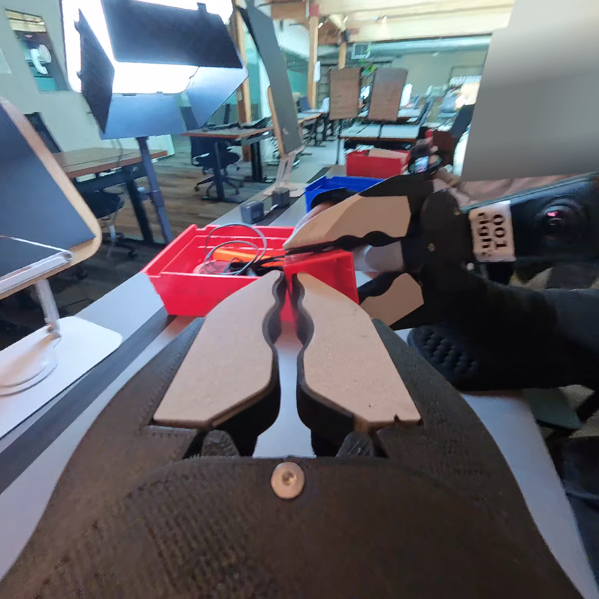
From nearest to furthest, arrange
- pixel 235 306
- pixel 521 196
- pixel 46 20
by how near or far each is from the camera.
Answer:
1. pixel 235 306
2. pixel 521 196
3. pixel 46 20

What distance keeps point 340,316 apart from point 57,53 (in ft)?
19.492

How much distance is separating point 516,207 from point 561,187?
0.080 ft

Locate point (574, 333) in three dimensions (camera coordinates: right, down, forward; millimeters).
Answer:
(303, 37, 315)

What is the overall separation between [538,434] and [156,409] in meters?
0.447

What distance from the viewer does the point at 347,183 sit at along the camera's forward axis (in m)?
1.000

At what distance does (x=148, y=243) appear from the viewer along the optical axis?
2.388 m

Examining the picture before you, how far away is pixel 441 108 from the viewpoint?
15.742ft

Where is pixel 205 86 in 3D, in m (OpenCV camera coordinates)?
(-0.186, -0.417, 0.516)

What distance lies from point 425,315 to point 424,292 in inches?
0.61

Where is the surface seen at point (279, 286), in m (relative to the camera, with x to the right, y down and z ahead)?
(-0.009, -0.006, 0.117)

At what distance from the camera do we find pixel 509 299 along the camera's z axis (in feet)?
1.050

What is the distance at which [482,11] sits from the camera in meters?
4.503

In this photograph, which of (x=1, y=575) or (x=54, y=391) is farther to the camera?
(x=54, y=391)

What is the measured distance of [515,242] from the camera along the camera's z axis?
0.178m

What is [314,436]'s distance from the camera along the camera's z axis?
13.05 inches

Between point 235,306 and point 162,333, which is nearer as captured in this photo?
point 235,306

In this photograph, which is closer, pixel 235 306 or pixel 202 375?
pixel 202 375

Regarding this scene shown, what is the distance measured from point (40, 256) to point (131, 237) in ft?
8.173

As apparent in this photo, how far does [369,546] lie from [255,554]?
0.057ft

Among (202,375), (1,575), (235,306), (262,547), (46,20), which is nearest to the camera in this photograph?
(262,547)

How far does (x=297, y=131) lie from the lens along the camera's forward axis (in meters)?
1.135

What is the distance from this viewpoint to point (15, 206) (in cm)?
33.3
